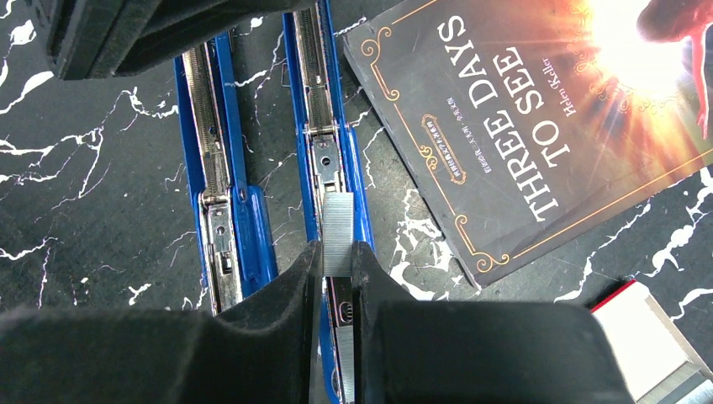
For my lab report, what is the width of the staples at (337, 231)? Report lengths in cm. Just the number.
1.3
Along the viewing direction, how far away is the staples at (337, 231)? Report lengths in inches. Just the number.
5.8
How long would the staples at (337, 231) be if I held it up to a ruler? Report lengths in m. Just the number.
0.034
